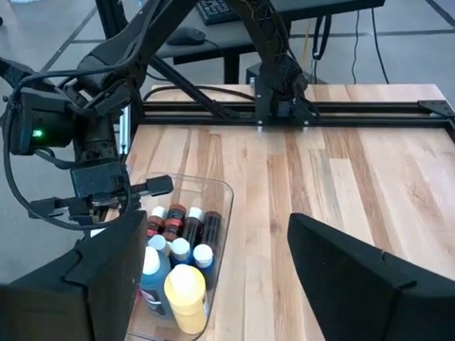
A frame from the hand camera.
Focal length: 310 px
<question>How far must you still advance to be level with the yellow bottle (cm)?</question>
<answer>18.7 cm more.</answer>
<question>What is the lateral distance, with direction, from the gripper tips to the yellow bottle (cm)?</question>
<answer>Roughly 1.7 cm left.</answer>
